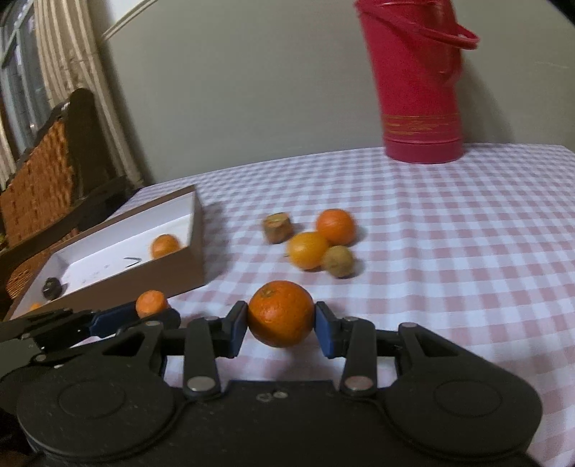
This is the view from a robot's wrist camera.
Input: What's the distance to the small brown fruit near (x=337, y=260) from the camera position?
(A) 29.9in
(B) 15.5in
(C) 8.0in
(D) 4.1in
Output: C
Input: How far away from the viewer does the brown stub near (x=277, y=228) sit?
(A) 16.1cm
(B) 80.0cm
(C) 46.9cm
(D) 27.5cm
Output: D
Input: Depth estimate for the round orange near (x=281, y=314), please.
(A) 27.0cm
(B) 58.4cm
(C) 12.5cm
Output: C
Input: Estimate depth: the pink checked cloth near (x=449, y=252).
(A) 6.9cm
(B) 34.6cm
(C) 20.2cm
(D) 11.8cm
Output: C
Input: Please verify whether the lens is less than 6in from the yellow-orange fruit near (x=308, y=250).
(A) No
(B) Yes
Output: A
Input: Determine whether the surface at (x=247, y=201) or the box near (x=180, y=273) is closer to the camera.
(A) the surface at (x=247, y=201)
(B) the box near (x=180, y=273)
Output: B
